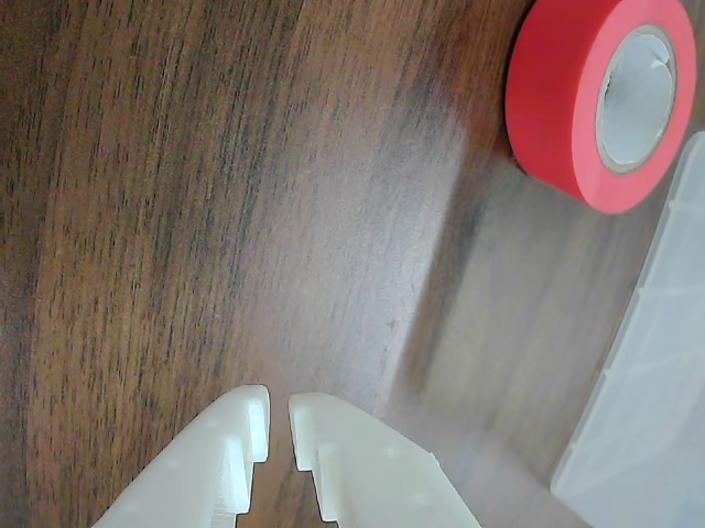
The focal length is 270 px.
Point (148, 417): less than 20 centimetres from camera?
yes

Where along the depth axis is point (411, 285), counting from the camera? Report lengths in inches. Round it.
7 inches

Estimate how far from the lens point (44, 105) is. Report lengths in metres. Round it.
0.09 metres

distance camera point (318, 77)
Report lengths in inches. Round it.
5 inches

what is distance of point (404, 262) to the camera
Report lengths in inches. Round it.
7 inches

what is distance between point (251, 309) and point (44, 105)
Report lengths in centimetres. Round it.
11 centimetres

